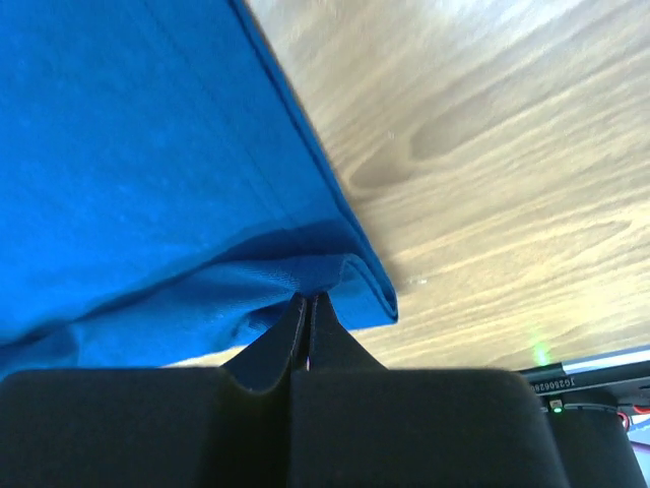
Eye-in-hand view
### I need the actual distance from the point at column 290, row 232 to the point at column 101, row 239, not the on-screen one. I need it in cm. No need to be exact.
8 centimetres

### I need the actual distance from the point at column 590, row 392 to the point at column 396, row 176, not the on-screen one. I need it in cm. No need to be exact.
22 centimetres

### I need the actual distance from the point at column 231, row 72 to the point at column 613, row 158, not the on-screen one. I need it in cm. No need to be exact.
12 centimetres

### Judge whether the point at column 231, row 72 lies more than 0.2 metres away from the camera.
no

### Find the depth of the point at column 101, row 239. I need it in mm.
164 millimetres

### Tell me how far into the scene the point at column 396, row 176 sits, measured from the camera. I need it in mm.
138 millimetres

